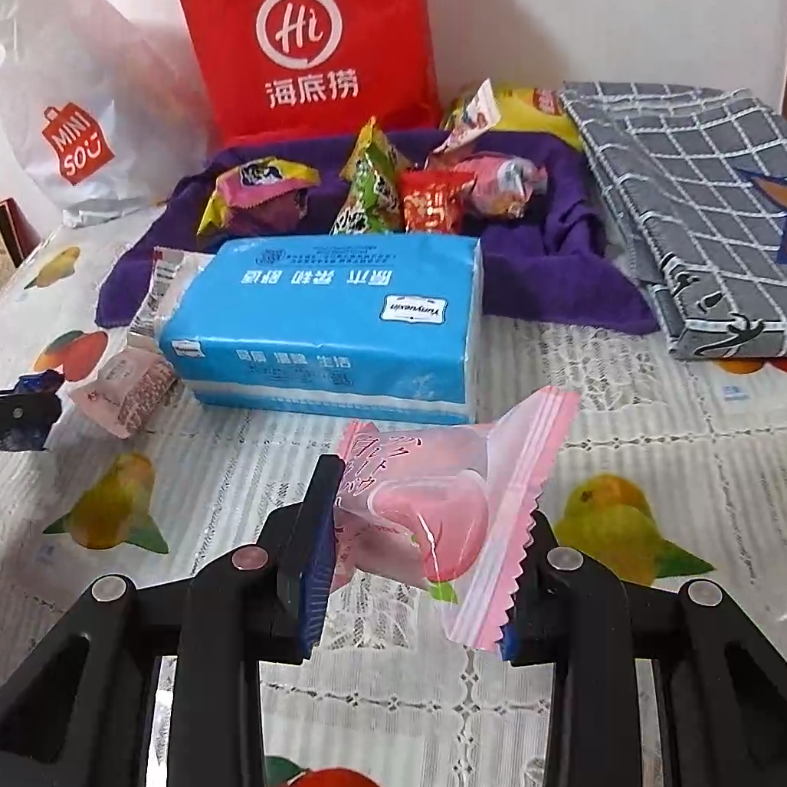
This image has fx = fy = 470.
Q: What horizontal direction, left or right, takes the blue tissue pack to the purple towel at (x=544, y=272) in this picture?
A: right
Q: To get to the pink snack packet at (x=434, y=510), what vertical direction in the photo does the purple towel at (x=544, y=272) need to move in?
A: down
Q: Relative to the purple towel at (x=544, y=272), is the pink snack packet closer to or farther from the camera?
A: closer
Q: Does sliding the blue tissue pack across to the pink snack packet bring it closer to the camera or take it farther from the camera?
A: closer
Q: For the pink snack packet to reach the blue tissue pack, which vertical direction in the image does it need to move?
A: up
Q: Does the blue tissue pack span less than 5 centimetres in width? Return a boolean.
A: false
